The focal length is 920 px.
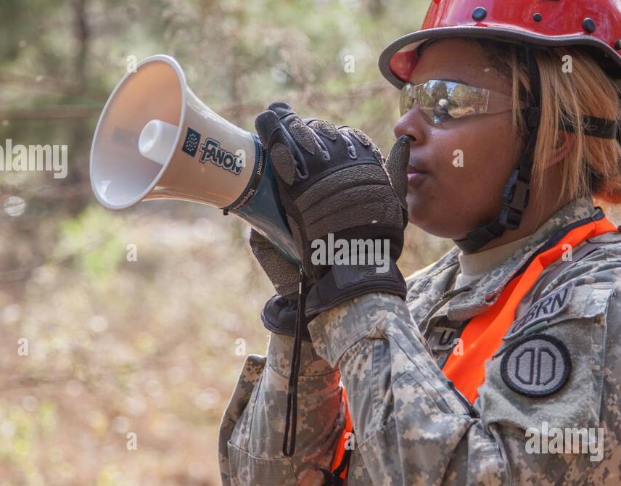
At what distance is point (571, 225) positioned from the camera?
2.12m

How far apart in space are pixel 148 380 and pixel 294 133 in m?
6.38

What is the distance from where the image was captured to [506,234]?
2.24 meters

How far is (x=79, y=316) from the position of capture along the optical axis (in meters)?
8.36

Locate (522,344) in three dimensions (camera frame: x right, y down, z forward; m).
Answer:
(0.41, 0.20, 1.77)

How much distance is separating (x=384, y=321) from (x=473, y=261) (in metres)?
0.57

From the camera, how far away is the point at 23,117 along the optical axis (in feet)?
22.3

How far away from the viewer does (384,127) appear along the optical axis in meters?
5.22

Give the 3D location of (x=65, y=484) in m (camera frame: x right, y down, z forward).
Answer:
(-2.18, 2.15, 8.22)

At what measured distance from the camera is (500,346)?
1826 millimetres

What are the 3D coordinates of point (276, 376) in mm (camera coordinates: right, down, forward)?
(-80, 314, 2167)

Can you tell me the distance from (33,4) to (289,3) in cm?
396

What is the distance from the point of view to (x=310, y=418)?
7.23 feet

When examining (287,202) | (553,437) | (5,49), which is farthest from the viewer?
(5,49)

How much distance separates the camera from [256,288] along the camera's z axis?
567cm

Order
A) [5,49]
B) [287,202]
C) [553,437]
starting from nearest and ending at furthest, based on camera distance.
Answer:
[553,437] < [287,202] < [5,49]

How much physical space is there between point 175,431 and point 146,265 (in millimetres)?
4243

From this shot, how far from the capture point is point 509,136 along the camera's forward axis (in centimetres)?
214

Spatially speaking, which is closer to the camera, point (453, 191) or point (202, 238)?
point (453, 191)

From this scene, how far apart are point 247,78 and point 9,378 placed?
3112mm

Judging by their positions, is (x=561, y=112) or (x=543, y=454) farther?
(x=561, y=112)

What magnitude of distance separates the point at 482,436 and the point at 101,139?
1.15 m

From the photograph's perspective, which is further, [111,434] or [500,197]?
[111,434]
